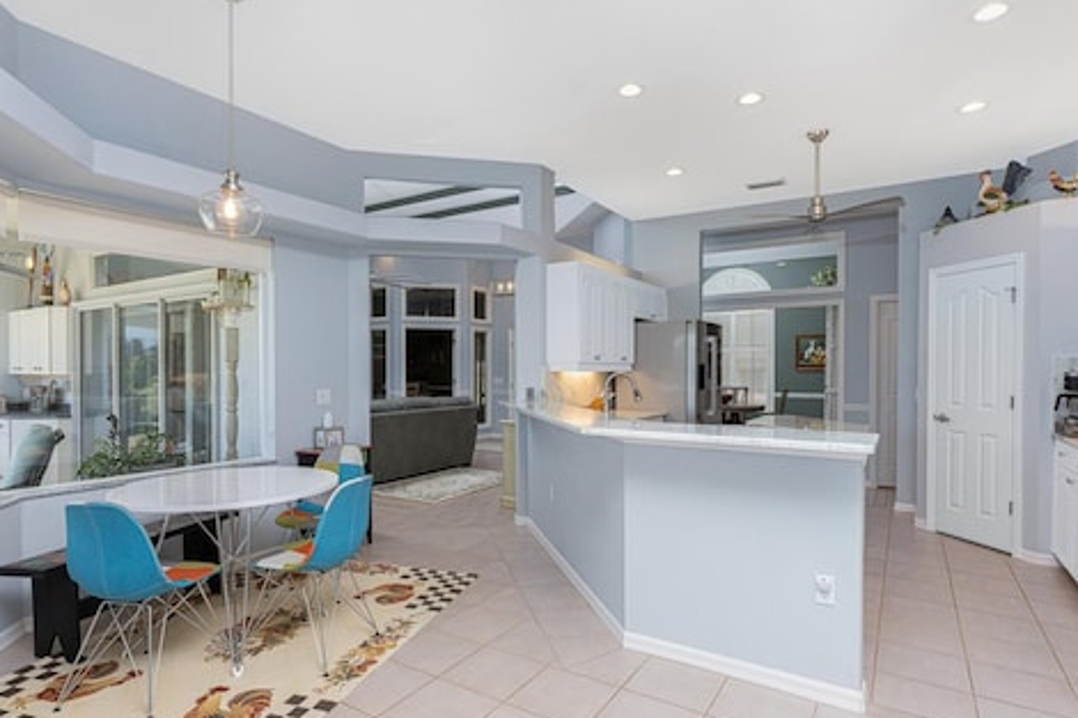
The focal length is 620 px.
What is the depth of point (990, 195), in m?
4.660
